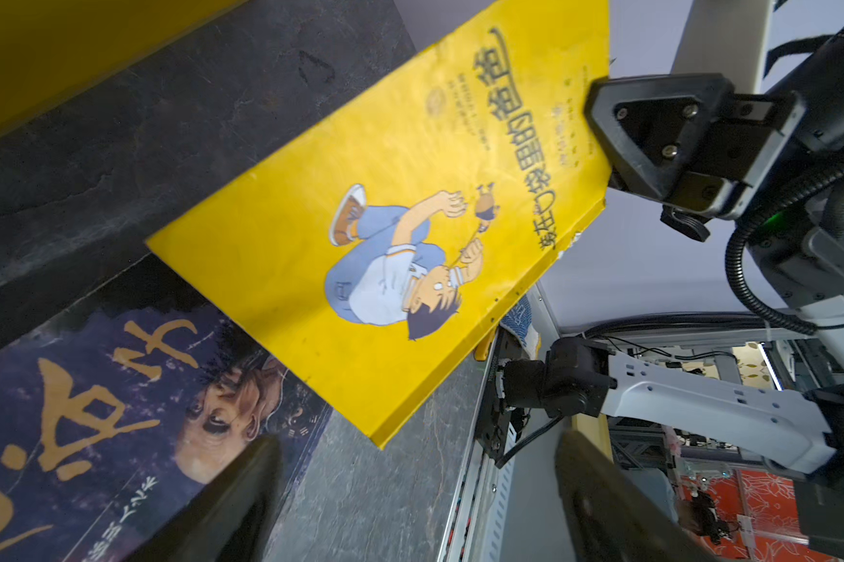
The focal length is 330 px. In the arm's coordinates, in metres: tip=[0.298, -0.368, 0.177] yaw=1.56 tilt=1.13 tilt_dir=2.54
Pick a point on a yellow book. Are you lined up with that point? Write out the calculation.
Yellow book: at (367, 250)
Spot straight below the gripper: (216, 435)
Gap right in the image ≈ 0.004 m
Gap up in the image ≈ 0.071 m
Image right, in the arm's axes = (cos(yaw), sin(yaw)) = (cos(1.56), sin(1.56)) = (0.011, 1.000)
Image up, in the arm's axes = (-sin(yaw), cos(yaw)) = (-1.000, 0.011)
Move = gap right × image right + gap up × image up = 0.004 × (0.011, 1.000) + 0.071 × (-1.000, 0.011) = (-0.071, 0.005) m
Goal = tip + move = (0.298, -0.368) + (-0.071, 0.005) = (0.227, -0.363) m
Distance to move = √((-0.071)² + 0.005²) = 0.071 m
Lined up (within 0.02 m)? 0.071 ≥ 0.02, so no
